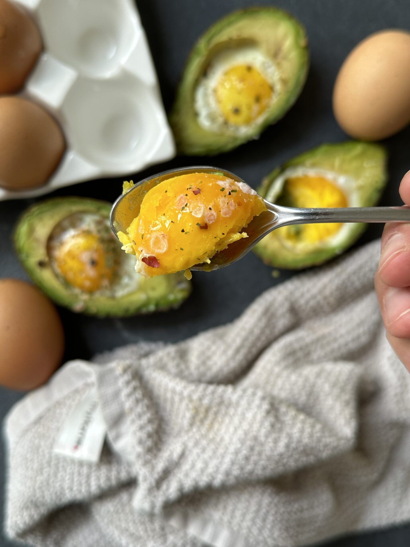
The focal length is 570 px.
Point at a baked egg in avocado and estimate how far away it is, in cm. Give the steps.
Pixel: (88, 261)
Endpoints: (20, 218), (175, 307)
Apparent span = √((175 − 20)² + (307 − 218)²) = 179 px
Physical span ≈ 9.0 cm
Distance from the camera = focal length × physical span / apparent span = 570 × 9.0 / 179 = 28.7 cm
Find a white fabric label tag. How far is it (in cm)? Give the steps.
Pixel: (83, 430)
Endpoints: (75, 458), (95, 388)
Apparent span = √((95 − 75)² + (458 − 388)²) = 73 px
Physical span ≈ 3.6 cm
Distance from the camera = focal length × physical span / apparent span = 570 × 3.6 / 73 = 28.1 cm
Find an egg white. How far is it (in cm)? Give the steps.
Pixel: (96, 227)
Endpoints: (61, 221), (135, 290)
Apparent span = √((135 − 61)² + (290 − 221)²) = 101 px
Physical span ≈ 5.2 cm
Distance from the camera = focal length × physical span / apparent span = 570 × 5.2 / 101 = 29.3 cm
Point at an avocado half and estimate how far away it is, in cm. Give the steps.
Pixel: (73, 297)
Endpoints: (17, 225), (176, 307)
Apparent span = √((176 − 17)² + (307 − 225)²) = 179 px
Physical span ≈ 9.0 cm
Distance from the camera = focal length × physical span / apparent span = 570 × 9.0 / 179 = 28.7 cm
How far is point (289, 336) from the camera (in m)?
0.303
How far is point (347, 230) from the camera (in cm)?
29.1
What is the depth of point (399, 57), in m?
0.258
